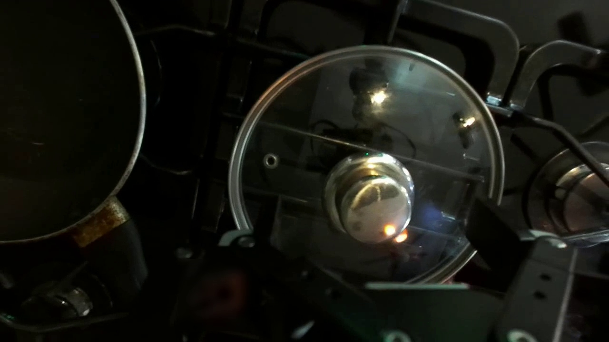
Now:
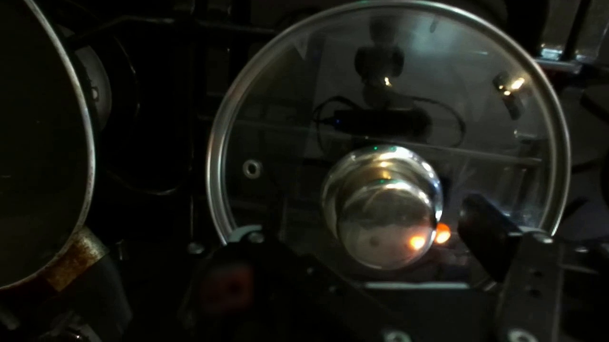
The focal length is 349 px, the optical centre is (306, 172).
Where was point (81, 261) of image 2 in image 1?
[109, 221]
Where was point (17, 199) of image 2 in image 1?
[45, 165]
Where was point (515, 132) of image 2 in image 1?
[464, 155]
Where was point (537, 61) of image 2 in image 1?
[486, 104]
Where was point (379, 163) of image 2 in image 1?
[370, 165]
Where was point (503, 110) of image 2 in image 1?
[457, 140]
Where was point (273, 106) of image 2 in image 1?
[286, 112]
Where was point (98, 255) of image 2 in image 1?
[123, 218]
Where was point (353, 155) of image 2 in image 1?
[349, 158]
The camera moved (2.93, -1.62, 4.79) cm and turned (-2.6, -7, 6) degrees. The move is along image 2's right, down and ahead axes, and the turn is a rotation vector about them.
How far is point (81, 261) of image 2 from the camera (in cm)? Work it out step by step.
In image 1: (109, 221)
Lens distortion: small
With the camera's turn undone = (109, 221) rotated by (2.6, 7, -6) degrees = (168, 219)
Parallax in x = 168 - 81 = 87 px
Pixels from centre = 168 - 306 = -138 px
Depth = (focal length * move right - pixels from centre * move ahead) / parallax = (349 * 2.93 - (-138) * 4.79) / 87 = (1022.57 - (-661.02)) / 87 = 1683.59 / 87 = 19.4 cm
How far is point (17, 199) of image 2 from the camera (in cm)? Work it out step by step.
In image 1: (45, 165)
Lens distortion: small
With the camera's turn undone = (45, 165) rotated by (2.6, 7, -6) degrees = (106, 173)
Parallax in x = 106 - 17 = 89 px
Pixels from centre = 106 - 306 = -200 px
Depth = (focal length * move right - pixels from centre * move ahead) / parallax = (349 * 2.93 - (-200) * 4.79) / 89 = (1022.57 - (-958)) / 89 = 1980.57 / 89 = 22.3 cm
